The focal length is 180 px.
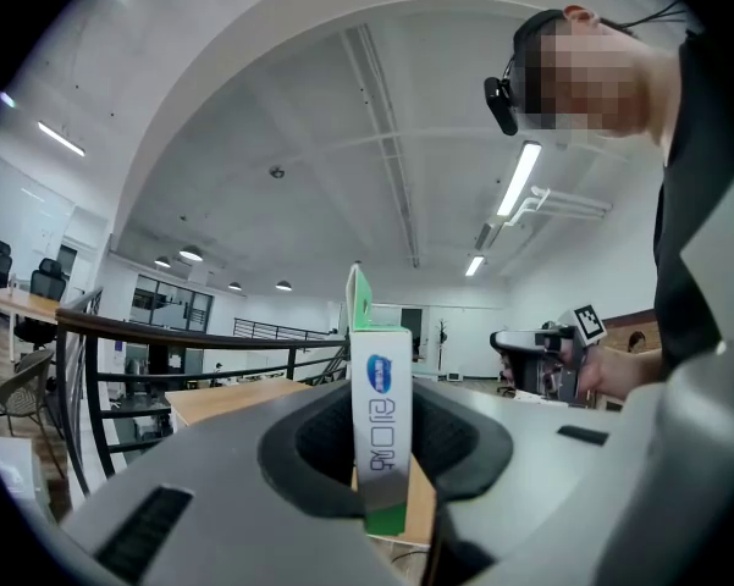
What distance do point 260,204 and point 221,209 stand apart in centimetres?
119.3

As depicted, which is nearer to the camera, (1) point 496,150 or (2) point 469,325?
(1) point 496,150

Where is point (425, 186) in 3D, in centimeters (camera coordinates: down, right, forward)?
(-175.5, 94.7, 266.2)

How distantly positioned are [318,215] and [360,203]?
1.078 meters

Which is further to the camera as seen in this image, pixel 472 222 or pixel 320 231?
pixel 320 231

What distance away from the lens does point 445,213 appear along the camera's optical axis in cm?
320.8

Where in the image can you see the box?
(381, 399)

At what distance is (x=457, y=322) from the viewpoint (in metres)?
5.186

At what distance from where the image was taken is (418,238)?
4.164 meters

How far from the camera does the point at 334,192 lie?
10.278ft

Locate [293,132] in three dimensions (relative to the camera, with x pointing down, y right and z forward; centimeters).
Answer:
(-222.2, -104.4, 197.5)

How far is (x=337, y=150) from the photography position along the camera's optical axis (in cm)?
229.8

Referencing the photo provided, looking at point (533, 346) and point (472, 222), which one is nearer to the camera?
point (533, 346)

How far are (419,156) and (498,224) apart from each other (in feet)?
5.024

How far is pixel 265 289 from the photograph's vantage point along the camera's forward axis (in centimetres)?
664.5

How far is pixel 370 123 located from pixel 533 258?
4458 millimetres

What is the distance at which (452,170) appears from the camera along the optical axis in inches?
87.41

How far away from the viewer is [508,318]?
466.2 centimetres
